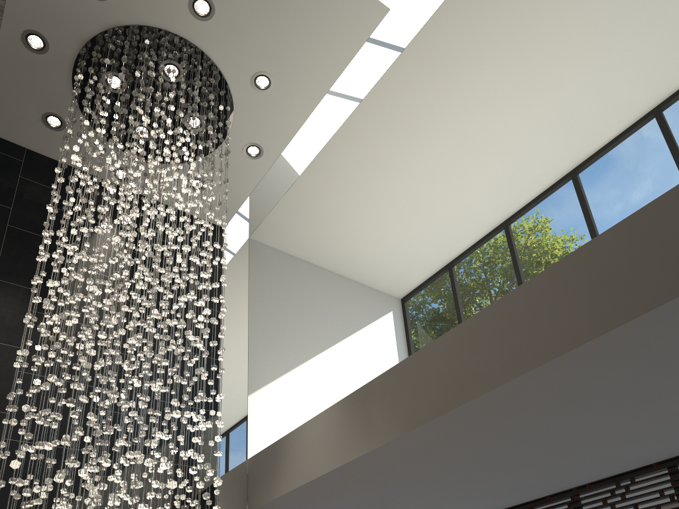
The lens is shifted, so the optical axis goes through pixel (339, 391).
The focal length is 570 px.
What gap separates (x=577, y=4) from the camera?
4373mm

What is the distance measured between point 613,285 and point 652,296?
0.20 metres

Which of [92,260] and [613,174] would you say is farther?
[613,174]

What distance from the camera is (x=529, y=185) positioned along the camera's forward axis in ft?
19.7

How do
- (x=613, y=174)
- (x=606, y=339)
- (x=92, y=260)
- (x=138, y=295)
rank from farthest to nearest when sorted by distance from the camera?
(x=613, y=174) > (x=138, y=295) > (x=92, y=260) > (x=606, y=339)

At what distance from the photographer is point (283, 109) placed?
197 inches

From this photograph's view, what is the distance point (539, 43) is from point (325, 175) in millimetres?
2170

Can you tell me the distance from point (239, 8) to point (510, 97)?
2408mm

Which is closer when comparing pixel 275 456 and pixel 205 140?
pixel 275 456

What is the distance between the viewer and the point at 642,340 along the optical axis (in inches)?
107

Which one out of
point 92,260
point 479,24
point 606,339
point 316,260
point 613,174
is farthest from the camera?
point 316,260

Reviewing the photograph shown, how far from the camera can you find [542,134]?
544 cm

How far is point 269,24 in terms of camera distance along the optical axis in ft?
14.3

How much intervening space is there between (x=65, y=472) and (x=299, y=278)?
13.7 ft

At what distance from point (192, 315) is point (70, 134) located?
211 centimetres

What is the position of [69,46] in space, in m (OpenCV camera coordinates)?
(-2.08, -2.66, 4.41)

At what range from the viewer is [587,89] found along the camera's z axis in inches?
198

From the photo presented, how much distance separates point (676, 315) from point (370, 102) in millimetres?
3531

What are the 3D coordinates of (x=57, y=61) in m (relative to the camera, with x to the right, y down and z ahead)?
(-2.22, -2.60, 4.51)

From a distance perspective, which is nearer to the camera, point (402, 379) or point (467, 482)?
point (402, 379)

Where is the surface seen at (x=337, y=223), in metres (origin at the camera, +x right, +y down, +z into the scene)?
(-0.02, -1.87, 6.34)

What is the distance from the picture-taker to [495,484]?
4773 mm

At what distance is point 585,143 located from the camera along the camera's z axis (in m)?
5.57
